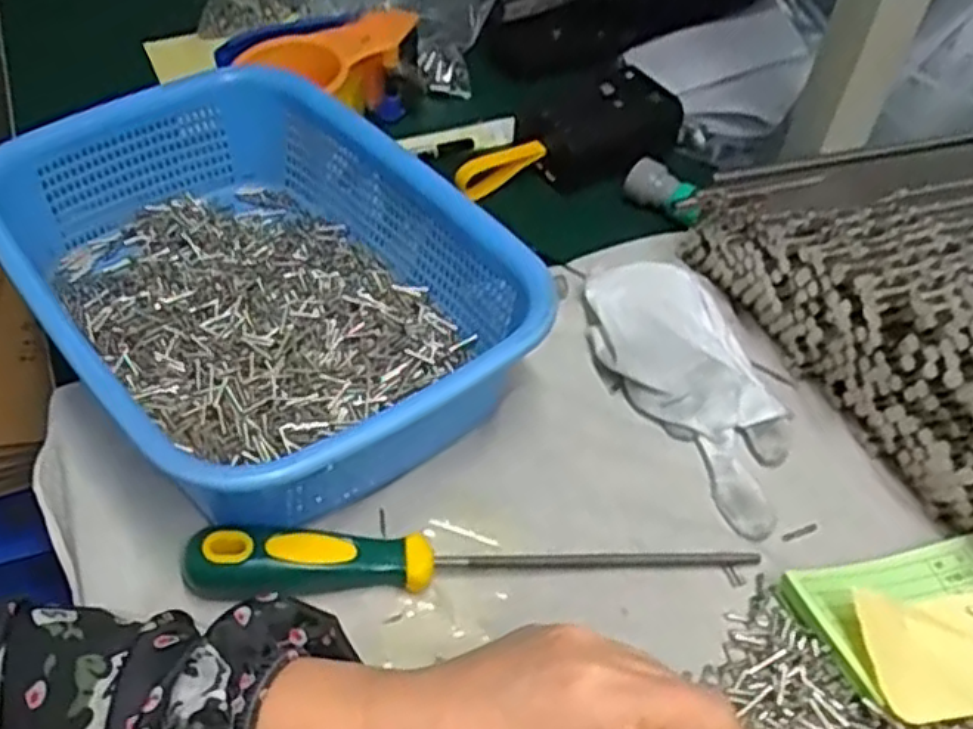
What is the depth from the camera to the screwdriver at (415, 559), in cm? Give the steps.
Edge pixels: (179, 563), (760, 563)
Actual size across the view ~ 25.8 cm
Apparent size = 760 - 179 = 581 px
Focal length ~ 870 px
Depth = focal length * actual size / apparent size = 870 * 25.8 / 581 = 38.6 cm
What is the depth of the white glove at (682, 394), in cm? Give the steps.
Edge pixels: (584, 280), (776, 513)
Actual size across the view ~ 15.4 cm
Apparent size = sqrt((776 - 584)**2 + (513 - 280)**2) = 302 px
Depth = focal length * actual size / apparent size = 870 * 15.4 / 302 = 44.4 cm
